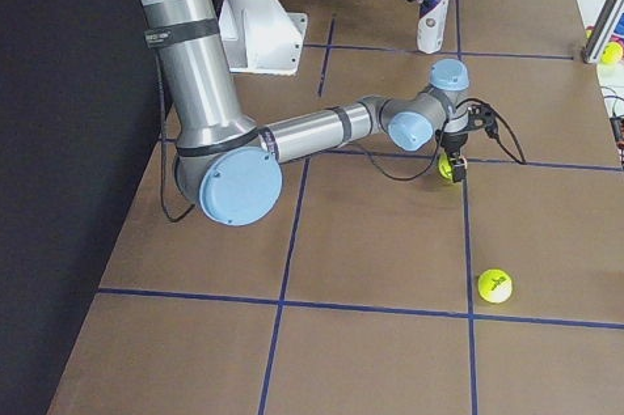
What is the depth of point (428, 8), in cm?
131.7
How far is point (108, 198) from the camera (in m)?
1.24
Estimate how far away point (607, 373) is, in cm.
93.9
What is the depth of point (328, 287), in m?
1.04
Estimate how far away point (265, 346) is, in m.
0.97
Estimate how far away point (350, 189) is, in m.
1.18
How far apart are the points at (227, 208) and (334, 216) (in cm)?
49.6
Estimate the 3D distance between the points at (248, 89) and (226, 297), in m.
0.61
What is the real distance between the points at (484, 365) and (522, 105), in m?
0.72
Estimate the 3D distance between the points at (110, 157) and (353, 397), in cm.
83.7
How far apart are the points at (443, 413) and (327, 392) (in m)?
0.22
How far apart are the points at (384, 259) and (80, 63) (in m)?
0.79
